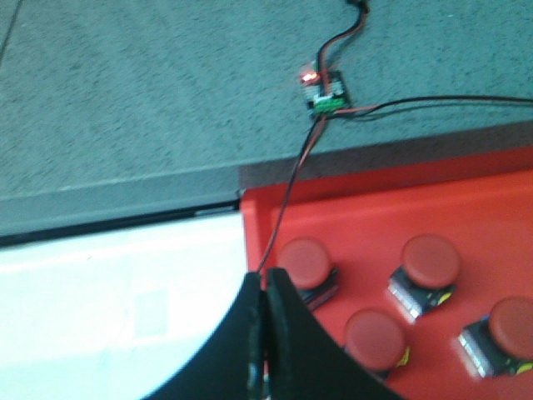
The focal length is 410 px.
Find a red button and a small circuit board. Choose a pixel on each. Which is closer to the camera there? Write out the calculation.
Red button: at (431, 262), depth ≈ 27.7 cm
Small circuit board: at (321, 104), depth ≈ 31.8 cm
Compare the depths: 27.7 < 31.8
Answer: red button
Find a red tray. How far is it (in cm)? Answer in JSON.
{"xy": [484, 212], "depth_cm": 36.6}
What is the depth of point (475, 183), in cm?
38.1
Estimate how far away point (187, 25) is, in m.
0.414
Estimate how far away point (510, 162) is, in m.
0.366
